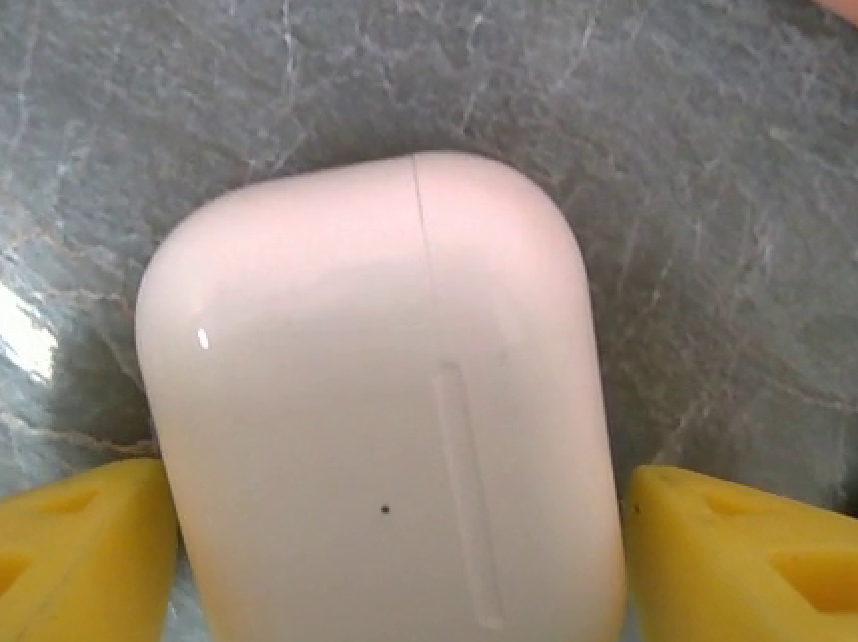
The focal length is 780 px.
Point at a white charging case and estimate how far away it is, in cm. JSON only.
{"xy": [366, 341], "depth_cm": 6.9}
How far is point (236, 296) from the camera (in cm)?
6.9
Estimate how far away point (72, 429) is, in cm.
9.2
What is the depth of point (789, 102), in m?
0.09
